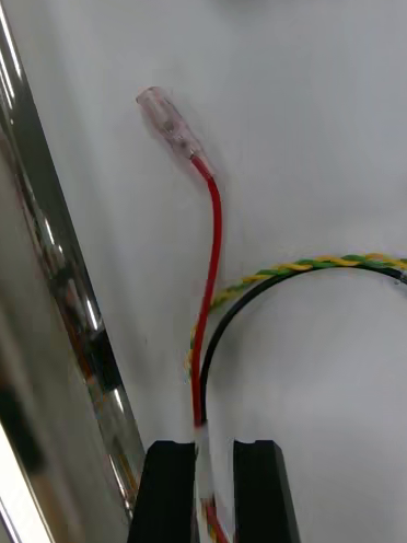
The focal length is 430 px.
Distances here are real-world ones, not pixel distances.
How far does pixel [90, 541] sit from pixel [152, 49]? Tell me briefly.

12.1 cm

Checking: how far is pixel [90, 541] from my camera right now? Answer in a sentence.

I'd estimate 11.6 cm.

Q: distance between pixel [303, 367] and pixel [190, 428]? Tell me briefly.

About 3.8 cm.

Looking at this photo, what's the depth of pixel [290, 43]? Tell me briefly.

Estimated at 8.5 cm.

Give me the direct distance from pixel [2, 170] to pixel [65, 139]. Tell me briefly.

Straight line: 1.6 cm.

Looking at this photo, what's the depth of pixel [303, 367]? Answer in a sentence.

It's roughly 11.4 cm from the lens.

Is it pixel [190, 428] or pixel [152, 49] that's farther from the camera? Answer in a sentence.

Pixel [190, 428], it's more distant.

